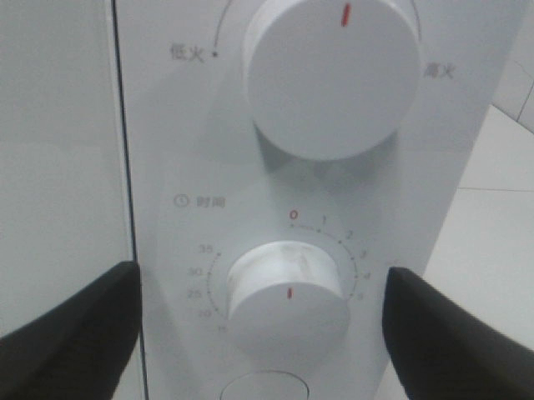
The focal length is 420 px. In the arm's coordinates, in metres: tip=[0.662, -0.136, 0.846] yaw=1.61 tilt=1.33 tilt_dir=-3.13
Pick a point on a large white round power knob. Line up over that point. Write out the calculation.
Large white round power knob: at (334, 75)
Spot straight below the gripper: (268, 293)
Error right in the picture ≈ 0.006 m
Error up in the picture ≈ 0.001 m
Picture right, in the arm's axes = (cos(yaw), sin(yaw)) = (cos(1.61), sin(1.61)) = (-0.039, 0.999)
Picture up, in the arm's axes = (-sin(yaw), cos(yaw)) = (-0.999, -0.039)
Move = error right × picture right + error up × picture up = 0.006 × (-0.039, 0.999) + 0.001 × (-0.999, -0.039) = (-0.001, 0.006) m
New position = tip + move = (0.662, -0.136) + (-0.001, 0.006) = (0.661, -0.130) m
Length of the move = √((-0.001)² + 0.006²) = 0.006 m
Lined up already (within 0.02 m)? 0.006 < 0.02, so yes
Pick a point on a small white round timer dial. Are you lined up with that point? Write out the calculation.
Small white round timer dial: at (288, 292)
Spot straight below the gripper: (268, 293)
Error right in the picture ≈ 0.005 m
Error up in the picture ≈ -0.003 m
Picture right, in the arm's axes = (cos(yaw), sin(yaw)) = (cos(1.61), sin(1.61)) = (-0.039, 0.999)
Picture up, in the arm's axes = (-sin(yaw), cos(yaw)) = (-0.999, -0.039)
Move = error right × picture right + error up × picture up = 0.005 × (-0.039, 0.999) + (-0.003) × (-0.999, -0.039) = (0.003, 0.005) m
New position = tip + move = (0.662, -0.136) + (0.003, 0.005) = (0.665, -0.131) m
Length of the move = √(0.003² + 0.005²) = 0.006 m
Lined up (within 0.02 m)? 0.006 < 0.02, so yes
